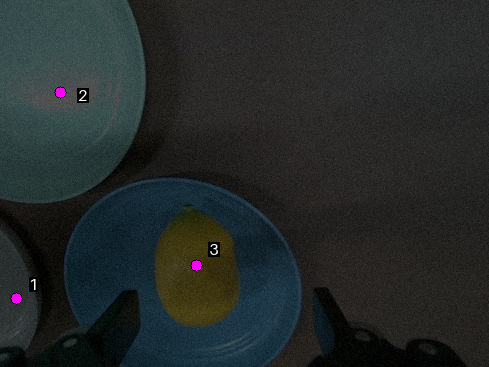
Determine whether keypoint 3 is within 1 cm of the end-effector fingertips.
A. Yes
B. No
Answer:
B
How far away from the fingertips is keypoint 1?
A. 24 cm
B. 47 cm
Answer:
A
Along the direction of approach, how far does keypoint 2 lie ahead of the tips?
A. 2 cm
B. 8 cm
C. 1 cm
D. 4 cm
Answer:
B
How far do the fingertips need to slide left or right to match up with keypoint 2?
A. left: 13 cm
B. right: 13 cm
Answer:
A
